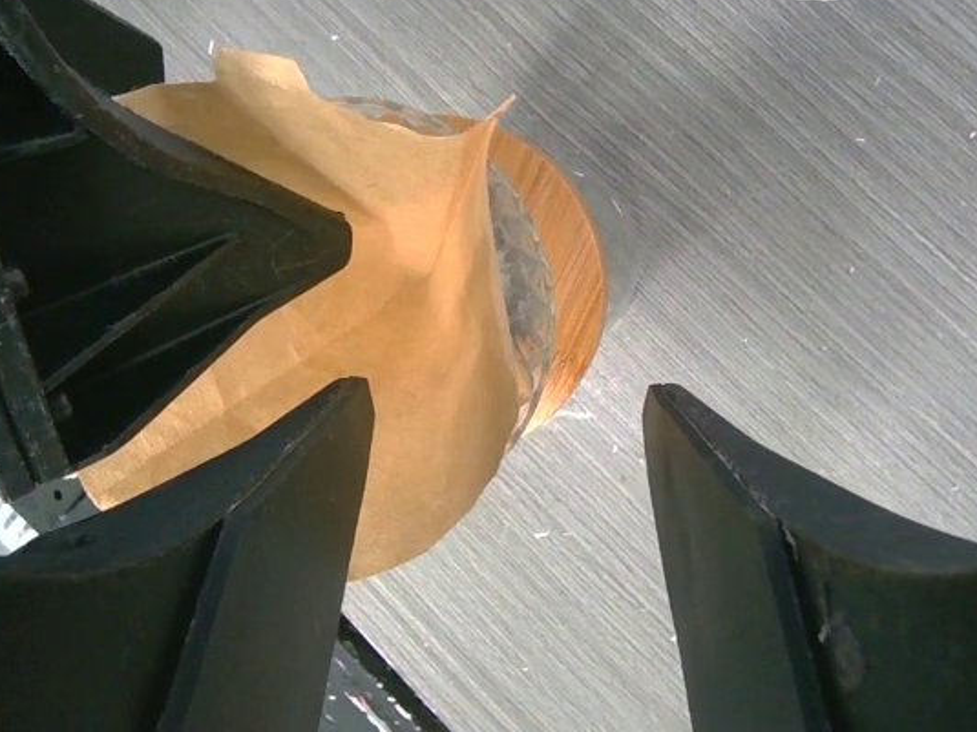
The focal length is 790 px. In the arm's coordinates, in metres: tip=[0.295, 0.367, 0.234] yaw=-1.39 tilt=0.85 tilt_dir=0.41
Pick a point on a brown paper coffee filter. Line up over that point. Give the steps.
Brown paper coffee filter: pixel (400, 320)
Going straight down, the gripper lands at: (571, 354)
Gap right in the picture ≈ -0.035 m
Gap up in the picture ≈ 0.011 m
Picture right, in the arm's axes = (cos(yaw), sin(yaw)) = (cos(-1.39), sin(-1.39)) = (0.180, -0.984)
Picture up, in the arm's axes = (-sin(yaw), cos(yaw)) = (0.984, 0.180)
Move = gap right × picture right + gap up × picture up = -0.035 × (0.180, -0.984) + 0.011 × (0.984, 0.180) = (0.005, 0.036) m
New position = tip + move = (0.295, 0.367) + (0.005, 0.036) = (0.300, 0.403) m
Distance to move = √(0.005² + 0.036²) = 0.036 m
Lined up before the move (within 0.02 m)? 0.036 ≥ 0.02, so no
